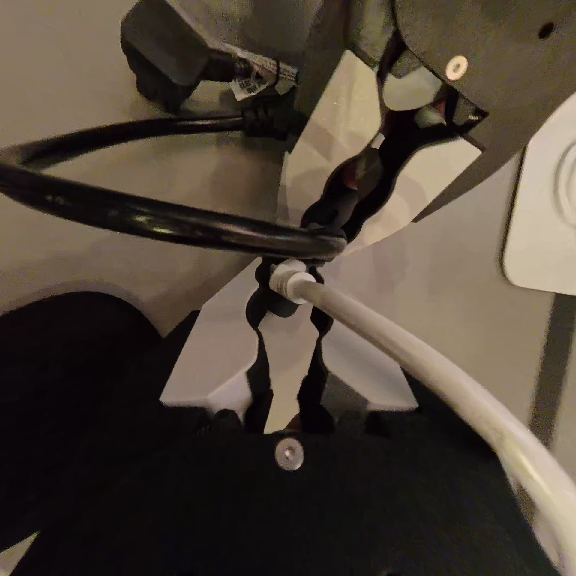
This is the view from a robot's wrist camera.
(1) Tell me how far into the scene point column 237, row 168 sits, measured from the camera.
Solution: Somewhere near 173 millimeters.
(2) Who's closer to the camera, point column 396, row 327 or point column 112, row 269?
Solution: That would be point column 396, row 327.
(3) Need depth of the white power strip at pixel column 548, row 218 from the camera.
Solution: That's 246 millimeters.
(4) Does point column 32, row 511 appear closer to the camera than point column 494, row 59 in this picture? Answer yes or no.
Solution: No
(5) Distance, point column 112, row 269 to the white power strip at pixel column 548, row 218?
Solution: Somewhere around 396 millimeters.
(6) Any idea how far point column 32, row 511 is from point column 494, row 59?
Solution: It comes to 319 millimeters.
(7) What's the camera's distance to point column 567, row 57?
Solution: 79 millimeters, roughly.
